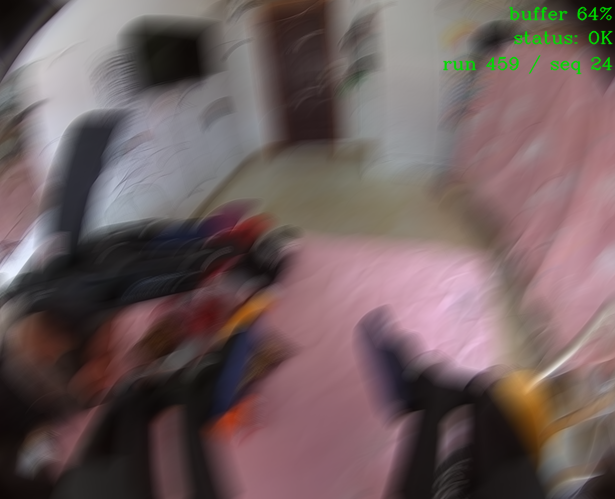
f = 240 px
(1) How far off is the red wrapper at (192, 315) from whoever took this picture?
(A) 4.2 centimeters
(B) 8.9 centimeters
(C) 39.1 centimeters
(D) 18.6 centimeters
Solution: D
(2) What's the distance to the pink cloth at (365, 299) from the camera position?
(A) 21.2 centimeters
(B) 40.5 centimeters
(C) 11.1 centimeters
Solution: A
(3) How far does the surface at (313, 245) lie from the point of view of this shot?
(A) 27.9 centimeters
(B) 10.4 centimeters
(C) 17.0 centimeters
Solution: A
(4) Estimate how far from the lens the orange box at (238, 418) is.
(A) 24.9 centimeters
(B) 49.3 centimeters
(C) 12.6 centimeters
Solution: C
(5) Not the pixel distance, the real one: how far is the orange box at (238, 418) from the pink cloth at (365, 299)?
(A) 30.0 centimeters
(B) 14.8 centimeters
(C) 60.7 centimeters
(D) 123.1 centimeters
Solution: B
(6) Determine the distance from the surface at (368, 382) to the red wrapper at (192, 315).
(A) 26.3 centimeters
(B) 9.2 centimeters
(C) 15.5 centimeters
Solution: C
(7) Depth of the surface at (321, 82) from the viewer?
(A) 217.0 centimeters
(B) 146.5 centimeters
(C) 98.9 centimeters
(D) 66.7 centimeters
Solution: A
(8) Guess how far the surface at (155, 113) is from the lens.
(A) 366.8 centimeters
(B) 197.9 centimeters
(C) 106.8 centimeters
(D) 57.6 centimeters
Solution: C
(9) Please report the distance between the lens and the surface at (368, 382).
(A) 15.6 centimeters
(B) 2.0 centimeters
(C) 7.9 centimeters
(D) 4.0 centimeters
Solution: A
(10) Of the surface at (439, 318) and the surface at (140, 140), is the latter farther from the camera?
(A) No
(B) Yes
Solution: B
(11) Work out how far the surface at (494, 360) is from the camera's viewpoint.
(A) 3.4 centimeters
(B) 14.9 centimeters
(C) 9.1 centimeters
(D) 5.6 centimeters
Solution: B
